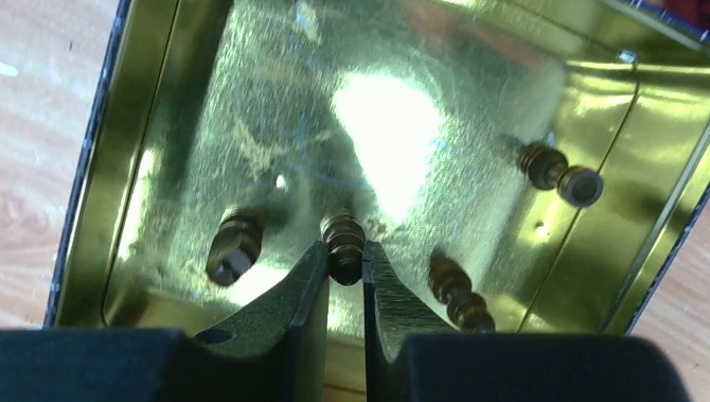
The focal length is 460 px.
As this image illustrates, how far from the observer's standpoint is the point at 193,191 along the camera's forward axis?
17.0 cm

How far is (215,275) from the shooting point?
0.481 feet

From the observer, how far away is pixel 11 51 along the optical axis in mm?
150

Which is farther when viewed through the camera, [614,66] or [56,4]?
[614,66]

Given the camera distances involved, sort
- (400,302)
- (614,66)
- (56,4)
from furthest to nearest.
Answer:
(614,66) → (56,4) → (400,302)

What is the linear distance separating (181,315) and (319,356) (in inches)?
3.97

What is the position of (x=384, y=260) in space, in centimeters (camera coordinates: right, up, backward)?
(0.8, -1.6, -12.4)

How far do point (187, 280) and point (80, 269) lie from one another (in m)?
0.037

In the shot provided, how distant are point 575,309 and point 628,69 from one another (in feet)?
0.325

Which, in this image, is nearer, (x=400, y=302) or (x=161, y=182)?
(x=400, y=302)

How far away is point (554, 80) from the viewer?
170mm

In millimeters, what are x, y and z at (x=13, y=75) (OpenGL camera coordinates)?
(-113, 42, -152)

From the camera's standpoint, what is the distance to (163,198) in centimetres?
17.0

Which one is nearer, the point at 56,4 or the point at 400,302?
the point at 400,302

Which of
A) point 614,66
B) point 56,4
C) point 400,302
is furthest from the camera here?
point 614,66

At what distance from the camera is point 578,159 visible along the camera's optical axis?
0.590 ft

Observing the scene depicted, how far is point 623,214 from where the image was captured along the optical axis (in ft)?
0.578

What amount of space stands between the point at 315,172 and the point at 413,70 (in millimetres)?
52

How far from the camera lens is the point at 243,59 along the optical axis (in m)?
0.157

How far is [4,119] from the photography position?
15.6cm

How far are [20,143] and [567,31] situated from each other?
19.8 cm

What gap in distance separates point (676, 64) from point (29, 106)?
228 mm

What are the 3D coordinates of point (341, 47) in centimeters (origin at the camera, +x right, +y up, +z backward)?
(-0.5, 5.4, -15.9)
